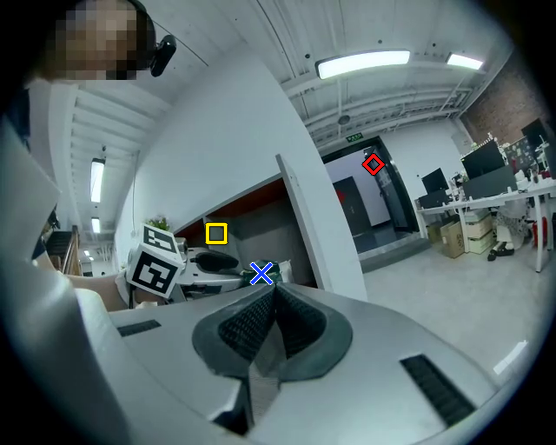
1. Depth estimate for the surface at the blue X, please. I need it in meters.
about 0.29 m
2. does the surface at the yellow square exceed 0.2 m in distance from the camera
yes
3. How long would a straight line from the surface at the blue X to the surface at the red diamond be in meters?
about 4.12 m
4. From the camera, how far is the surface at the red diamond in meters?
about 2.98 m
